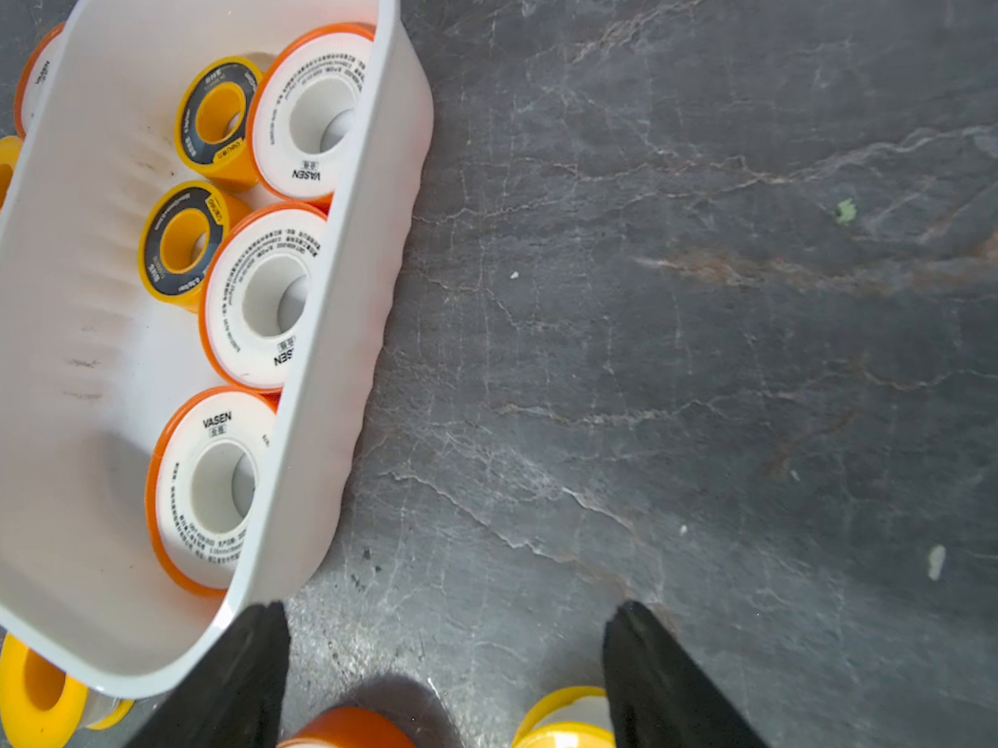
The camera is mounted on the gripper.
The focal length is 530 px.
Q: what sideways move puts the gripper in line with the spool near (313, 82)? [centimeters] Answer in JSON. Positive means right.
A: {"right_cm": -5.5}
Q: How far from the camera would you say the spool near (313, 82) is? [centimeters] Answer in JSON.
A: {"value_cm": 22.1}
Q: How much should the hand move up or down, in its own frame, to line up with the spool near (313, 82)? [centimeters] Answer in JSON. Count up as positive.
A: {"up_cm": 7.4}
